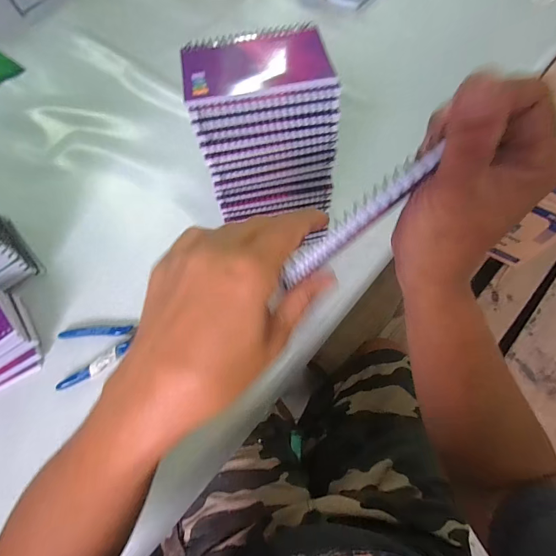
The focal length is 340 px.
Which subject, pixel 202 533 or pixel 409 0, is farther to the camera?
pixel 409 0

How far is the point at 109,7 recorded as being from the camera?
764 millimetres

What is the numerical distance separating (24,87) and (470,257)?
86.2cm

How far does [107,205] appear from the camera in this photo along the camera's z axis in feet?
1.693

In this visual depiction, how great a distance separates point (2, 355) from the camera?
0.377 meters

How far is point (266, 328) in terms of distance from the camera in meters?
0.163

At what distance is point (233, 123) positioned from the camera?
290 mm

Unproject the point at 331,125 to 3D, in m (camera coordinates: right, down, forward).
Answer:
(0.049, -0.141, 0.312)

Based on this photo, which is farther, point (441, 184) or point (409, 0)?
point (409, 0)

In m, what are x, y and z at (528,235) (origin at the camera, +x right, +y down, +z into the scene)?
(0.734, -0.124, 1.003)

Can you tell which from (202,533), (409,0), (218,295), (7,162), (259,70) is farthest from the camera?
(409,0)

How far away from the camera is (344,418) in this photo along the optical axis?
0.529 metres

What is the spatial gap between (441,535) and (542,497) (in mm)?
223

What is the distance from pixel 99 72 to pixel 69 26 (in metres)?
0.191

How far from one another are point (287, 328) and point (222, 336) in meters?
0.044

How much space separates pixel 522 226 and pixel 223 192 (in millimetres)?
1018

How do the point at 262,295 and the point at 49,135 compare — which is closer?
the point at 262,295

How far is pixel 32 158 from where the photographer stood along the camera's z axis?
0.618m

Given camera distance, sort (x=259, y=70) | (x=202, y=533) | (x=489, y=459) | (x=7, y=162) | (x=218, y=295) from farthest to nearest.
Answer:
(x=7, y=162), (x=202, y=533), (x=259, y=70), (x=489, y=459), (x=218, y=295)

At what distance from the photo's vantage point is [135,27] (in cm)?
74.4

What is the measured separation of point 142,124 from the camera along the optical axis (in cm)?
59.0

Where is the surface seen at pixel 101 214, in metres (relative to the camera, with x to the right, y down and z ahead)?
(-0.267, -0.096, 0.503)

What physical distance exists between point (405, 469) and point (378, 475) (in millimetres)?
40
